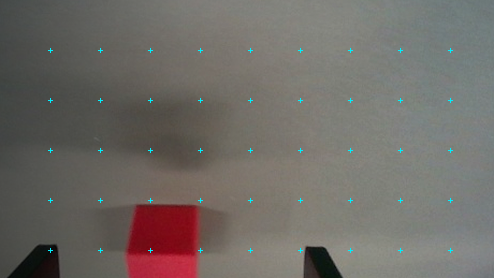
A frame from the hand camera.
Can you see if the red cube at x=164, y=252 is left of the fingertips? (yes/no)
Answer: yes
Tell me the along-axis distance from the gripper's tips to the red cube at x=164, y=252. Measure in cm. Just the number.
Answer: 3.4
